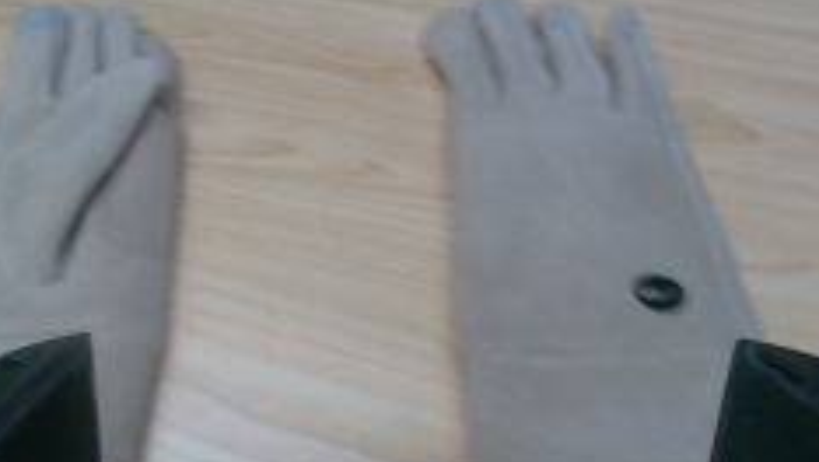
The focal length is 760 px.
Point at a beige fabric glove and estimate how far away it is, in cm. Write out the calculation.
Pixel: (603, 309)
Edges: (455, 282), (730, 252)
Size in pixels = √((730 − 455)² + (282 − 252)²) = 277 px
Real size ≈ 8.7 cm
Distance from the camera = focal length × real size / size in pixels = 760 × 8.7 / 277 = 23.9 cm
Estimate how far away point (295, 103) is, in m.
0.307
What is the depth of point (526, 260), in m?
0.233
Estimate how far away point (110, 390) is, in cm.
22.3
